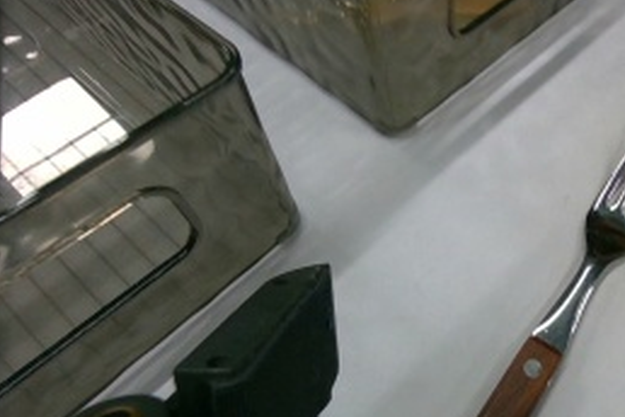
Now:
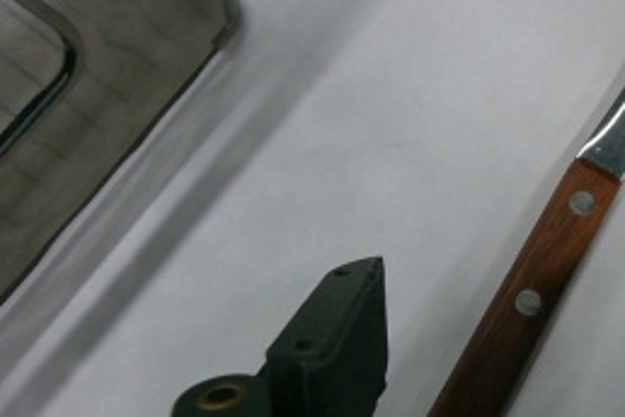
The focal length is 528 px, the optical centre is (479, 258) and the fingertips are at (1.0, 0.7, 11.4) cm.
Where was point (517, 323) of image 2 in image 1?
out of view
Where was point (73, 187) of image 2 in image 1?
[149, 333]
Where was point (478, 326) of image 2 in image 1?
out of view
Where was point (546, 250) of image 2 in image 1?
[504, 402]
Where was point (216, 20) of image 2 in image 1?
[281, 225]
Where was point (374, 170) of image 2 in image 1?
[380, 336]
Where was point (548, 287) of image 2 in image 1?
out of view
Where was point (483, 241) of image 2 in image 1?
[457, 395]
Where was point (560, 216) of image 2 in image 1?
[516, 377]
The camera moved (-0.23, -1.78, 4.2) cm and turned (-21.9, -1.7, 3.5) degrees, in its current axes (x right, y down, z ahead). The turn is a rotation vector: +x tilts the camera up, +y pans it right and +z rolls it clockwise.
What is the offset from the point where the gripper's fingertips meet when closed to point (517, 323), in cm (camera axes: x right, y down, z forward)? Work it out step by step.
Same point in image 1: out of view, so can't triangulate
Estimated depth ~ 12.3 cm
Right of the camera = (x - centre x) * depth / focal length = (517 - 479) * 12.3 / 528 = 0.9 cm
Down from the camera = (y - centre y) * depth / focal length = (323 - 258) * 12.3 / 528 = 1.5 cm
Offset = (right, down, depth) - fingertips = (0.9, 1.5, 12.3) - (1.0, 0.7, 11.4) = (-0.1, 0.8, 0.9) cm
If I closed now, would that point be between the fingertips? maybe
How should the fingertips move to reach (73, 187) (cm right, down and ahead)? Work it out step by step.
Same point in image 1: (149, 333)
Lens distortion: small
With the camera's turn undone = (149, 333) rotated by (21.9, 1.7, -3.5) degrees = (166, 149)
Parallax in x = 166 - 73 = 93 px
Pixels from centre = 166 - 479 = -313 px
Depth = (focal length * move right - pixels from centre * move ahead) / parallax = (528 * (-0.23) - (-313) * 4.2) / 93 = (-121.44 - (-1314.6)) / 93 = 1193.16 / 93 = 12.8 cm
Right of the camera ~ -10.0 cm
Down from the camera ~ -1.7 cm
Offset = (right, down, depth) - fingertips = (-10.0, -1.7, 12.8) - (1.0, 0.7, 11.4) = (-11.0, -2.4, 1.4) cm
If I closed now, would that point be between the fingertips? no
